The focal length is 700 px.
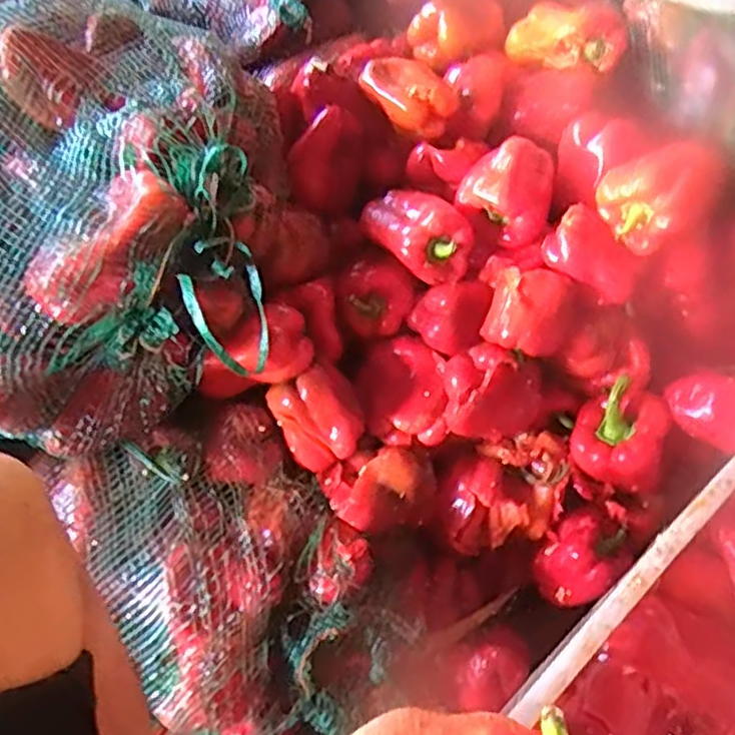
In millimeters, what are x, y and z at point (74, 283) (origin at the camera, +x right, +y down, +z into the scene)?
(-227, -65, 539)

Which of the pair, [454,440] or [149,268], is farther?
[454,440]

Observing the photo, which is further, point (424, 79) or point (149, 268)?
point (424, 79)

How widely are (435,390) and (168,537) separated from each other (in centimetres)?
27.9

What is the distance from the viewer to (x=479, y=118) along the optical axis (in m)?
0.765

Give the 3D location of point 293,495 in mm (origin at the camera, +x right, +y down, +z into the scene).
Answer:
(-68, 118, 644)

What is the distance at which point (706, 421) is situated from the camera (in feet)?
2.079

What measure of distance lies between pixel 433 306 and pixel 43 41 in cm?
44.3

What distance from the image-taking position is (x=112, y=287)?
1.798ft

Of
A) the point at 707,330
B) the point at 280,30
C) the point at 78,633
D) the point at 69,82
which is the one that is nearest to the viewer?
the point at 78,633

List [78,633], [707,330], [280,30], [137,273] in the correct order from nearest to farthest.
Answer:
[78,633], [137,273], [707,330], [280,30]

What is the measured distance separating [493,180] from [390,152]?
0.631 feet

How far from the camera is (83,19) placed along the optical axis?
2.276 ft

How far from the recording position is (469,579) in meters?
0.704

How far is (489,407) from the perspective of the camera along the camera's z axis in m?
0.653

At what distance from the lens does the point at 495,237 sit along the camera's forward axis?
68.8cm

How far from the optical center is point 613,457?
0.652m

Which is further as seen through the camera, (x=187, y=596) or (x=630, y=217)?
(x=630, y=217)

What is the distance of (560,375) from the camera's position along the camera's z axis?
746 millimetres

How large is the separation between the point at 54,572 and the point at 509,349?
0.426 meters

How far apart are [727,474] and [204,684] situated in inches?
17.60

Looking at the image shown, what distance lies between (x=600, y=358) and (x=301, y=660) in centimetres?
39.3

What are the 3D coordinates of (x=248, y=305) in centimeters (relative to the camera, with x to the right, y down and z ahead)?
(-10.6, -5.5, 62.2)
